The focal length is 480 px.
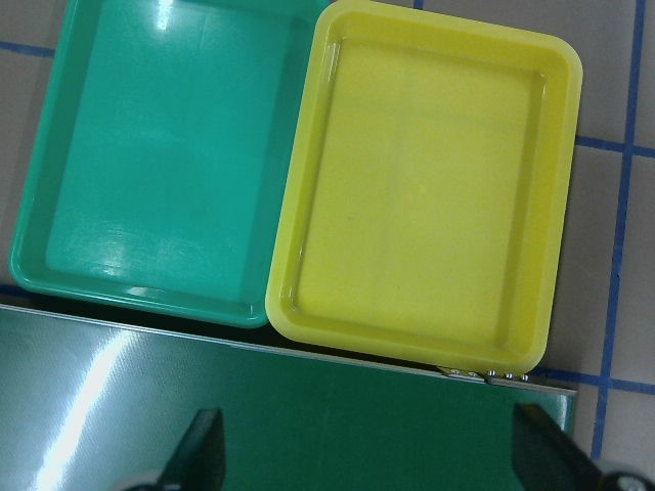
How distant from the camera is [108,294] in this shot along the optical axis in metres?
0.435

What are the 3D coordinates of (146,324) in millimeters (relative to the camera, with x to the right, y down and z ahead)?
(-172, 74, 447)

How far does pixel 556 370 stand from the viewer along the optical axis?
46.5 cm

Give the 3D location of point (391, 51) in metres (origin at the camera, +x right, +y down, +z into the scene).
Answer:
(0.062, -0.196, 0.480)

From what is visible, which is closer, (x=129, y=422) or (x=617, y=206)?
(x=129, y=422)

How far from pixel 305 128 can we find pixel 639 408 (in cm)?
42.5

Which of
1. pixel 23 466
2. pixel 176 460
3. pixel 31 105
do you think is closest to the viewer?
pixel 176 460

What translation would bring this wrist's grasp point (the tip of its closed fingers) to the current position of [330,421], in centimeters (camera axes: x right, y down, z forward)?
(-1.1, 8.6, 22.8)

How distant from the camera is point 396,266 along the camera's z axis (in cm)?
46.5

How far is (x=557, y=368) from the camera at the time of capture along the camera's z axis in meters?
0.465

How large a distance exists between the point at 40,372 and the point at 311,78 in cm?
34.6

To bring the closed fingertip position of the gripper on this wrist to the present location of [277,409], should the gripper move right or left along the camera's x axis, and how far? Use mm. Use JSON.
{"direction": "left", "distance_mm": 54}

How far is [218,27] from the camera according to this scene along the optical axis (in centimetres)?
47.8

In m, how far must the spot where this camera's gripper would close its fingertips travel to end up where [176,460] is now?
0.067

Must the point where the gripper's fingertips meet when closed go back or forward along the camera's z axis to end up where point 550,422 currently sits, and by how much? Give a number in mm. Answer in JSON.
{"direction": "back", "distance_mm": 30}

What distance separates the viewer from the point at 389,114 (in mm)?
476

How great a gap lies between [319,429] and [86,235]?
11.21 inches

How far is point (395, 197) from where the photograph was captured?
0.470m

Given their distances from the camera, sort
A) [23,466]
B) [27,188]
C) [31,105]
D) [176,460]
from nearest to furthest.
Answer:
[176,460], [23,466], [27,188], [31,105]

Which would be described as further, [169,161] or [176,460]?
[169,161]

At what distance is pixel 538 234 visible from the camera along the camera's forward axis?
0.452 meters

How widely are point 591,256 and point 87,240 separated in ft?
1.621

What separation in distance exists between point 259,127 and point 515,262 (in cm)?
28.5

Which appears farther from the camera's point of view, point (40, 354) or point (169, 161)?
point (169, 161)

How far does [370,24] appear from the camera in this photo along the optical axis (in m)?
0.466

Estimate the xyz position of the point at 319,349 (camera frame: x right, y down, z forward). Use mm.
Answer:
(-9, 98, 447)

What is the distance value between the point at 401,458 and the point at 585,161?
341 mm
